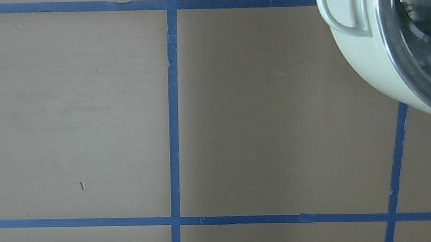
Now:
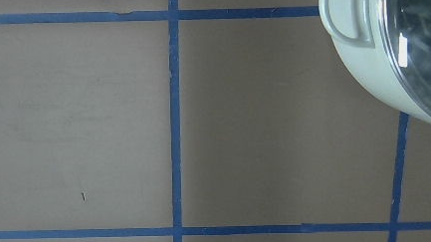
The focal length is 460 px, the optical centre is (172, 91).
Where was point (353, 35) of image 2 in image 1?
[351, 24]
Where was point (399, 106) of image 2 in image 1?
[398, 96]
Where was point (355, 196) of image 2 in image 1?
[354, 187]
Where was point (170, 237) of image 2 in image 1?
[169, 227]
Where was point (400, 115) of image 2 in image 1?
[399, 105]
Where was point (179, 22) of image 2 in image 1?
[178, 11]
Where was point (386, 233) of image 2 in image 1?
[384, 224]
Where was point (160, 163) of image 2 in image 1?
[159, 153]
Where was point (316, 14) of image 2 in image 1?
[313, 3]
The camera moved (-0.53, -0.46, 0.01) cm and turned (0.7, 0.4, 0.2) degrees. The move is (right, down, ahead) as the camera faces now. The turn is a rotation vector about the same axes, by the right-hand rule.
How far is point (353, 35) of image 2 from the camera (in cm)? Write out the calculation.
Match in image 1: (351, 24)
Lens distortion: small
Without the rotation = (351, 24) rotated by (-0.7, -0.4, -0.2) degrees = (347, 29)
Parallax in x = 347 - 353 = -6 px, too small to triangulate
Depth ≈ 37.4 cm
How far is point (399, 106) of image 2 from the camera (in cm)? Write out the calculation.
Match in image 1: (398, 96)
Lens distortion: small
Without the rotation = (398, 96) rotated by (-0.7, -0.4, -0.2) degrees = (394, 101)
Parallax in x = 394 - 399 = -5 px, too small to triangulate
Depth ≈ 40.4 cm
